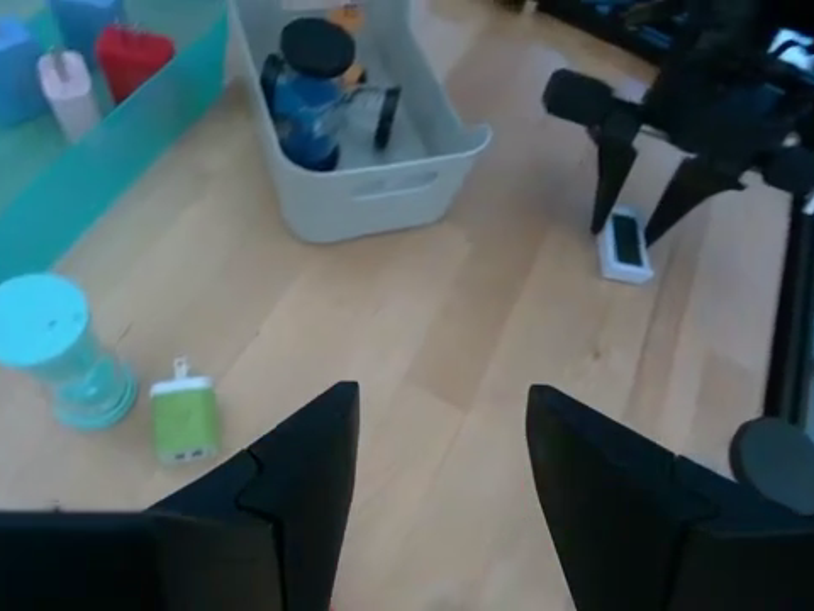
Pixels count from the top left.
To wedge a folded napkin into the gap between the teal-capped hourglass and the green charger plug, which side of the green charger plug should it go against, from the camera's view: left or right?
left

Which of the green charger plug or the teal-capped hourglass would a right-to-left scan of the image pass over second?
the teal-capped hourglass

